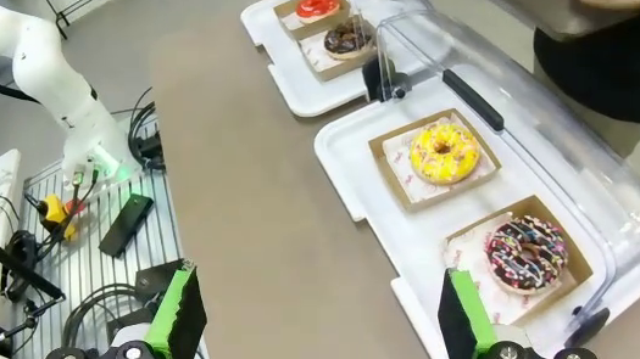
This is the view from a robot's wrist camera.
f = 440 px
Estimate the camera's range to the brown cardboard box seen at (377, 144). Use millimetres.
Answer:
624
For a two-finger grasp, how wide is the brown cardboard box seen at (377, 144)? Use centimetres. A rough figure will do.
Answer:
15
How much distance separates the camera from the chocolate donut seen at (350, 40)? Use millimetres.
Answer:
805
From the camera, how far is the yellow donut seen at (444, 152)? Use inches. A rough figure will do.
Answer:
23
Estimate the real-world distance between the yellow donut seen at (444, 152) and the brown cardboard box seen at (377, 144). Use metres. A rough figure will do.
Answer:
0.10
